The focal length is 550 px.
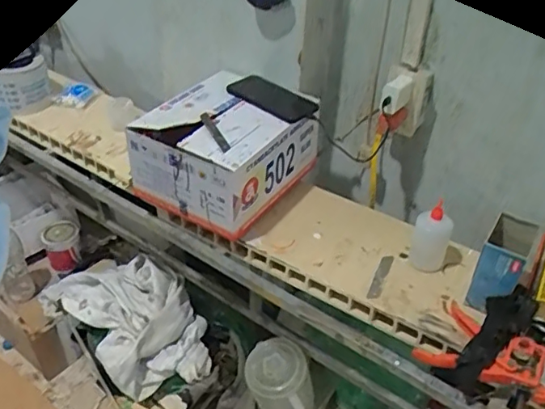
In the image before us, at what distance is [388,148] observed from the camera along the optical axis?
1.109m

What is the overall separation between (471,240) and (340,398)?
0.471m

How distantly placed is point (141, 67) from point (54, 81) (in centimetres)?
21.2

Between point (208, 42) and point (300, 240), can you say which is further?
point (208, 42)

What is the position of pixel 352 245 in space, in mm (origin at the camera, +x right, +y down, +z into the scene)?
(138, 70, 940)

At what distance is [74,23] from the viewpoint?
153.9cm

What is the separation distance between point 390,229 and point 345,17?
429 millimetres

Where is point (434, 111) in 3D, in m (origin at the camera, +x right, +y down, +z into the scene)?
(0.302, -0.174, 1.024)

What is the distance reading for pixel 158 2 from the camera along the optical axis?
4.204 ft

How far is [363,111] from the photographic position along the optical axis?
107.6cm

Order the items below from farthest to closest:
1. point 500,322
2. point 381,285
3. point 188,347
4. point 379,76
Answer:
point 188,347 > point 379,76 > point 381,285 > point 500,322

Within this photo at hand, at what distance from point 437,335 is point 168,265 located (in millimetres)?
718

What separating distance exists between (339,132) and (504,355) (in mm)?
584

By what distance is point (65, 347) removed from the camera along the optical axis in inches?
50.29

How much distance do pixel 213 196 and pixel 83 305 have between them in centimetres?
54.8

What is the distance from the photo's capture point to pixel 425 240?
0.892 metres

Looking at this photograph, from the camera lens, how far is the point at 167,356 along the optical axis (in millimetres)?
1177

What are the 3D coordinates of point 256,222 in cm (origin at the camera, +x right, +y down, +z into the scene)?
(-2.8, 3.2, 97.2)

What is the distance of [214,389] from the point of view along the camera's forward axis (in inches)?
46.69

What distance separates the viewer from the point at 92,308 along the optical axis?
1236 millimetres

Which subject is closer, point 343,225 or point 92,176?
point 343,225

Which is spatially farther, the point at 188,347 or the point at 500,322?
the point at 188,347

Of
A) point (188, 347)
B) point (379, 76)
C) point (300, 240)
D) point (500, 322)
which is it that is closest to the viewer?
point (500, 322)
